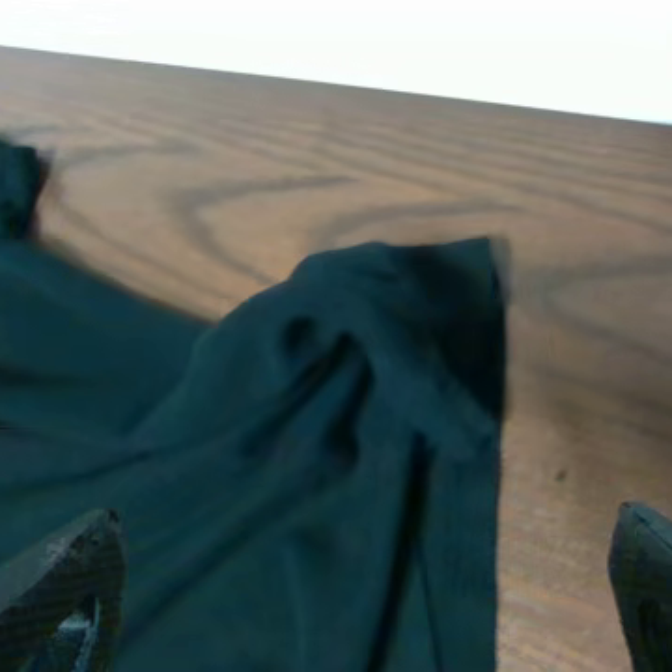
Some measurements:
Question: Is the black fabric at (0, 400) positioned to the left or right of the gripper in this frame?
A: left
B: right
Answer: A

Question: What forward advance puts the fingertips level with the black fabric at (0, 400)?
A: 19.7cm
B: 36.9cm
Answer: A

